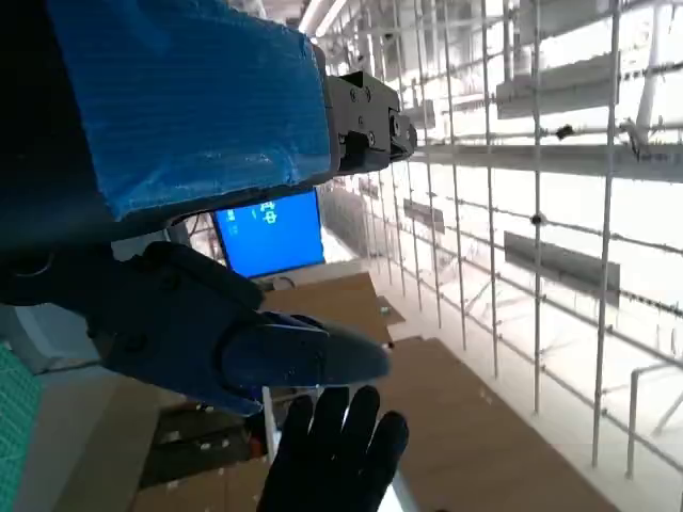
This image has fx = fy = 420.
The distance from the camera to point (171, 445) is 2.75 metres.
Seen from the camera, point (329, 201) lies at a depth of 5.28 metres.
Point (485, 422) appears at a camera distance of 2.45 metres.
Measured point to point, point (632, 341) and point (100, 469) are 2.98 metres apart.
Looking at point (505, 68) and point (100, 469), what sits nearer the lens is point (100, 469).
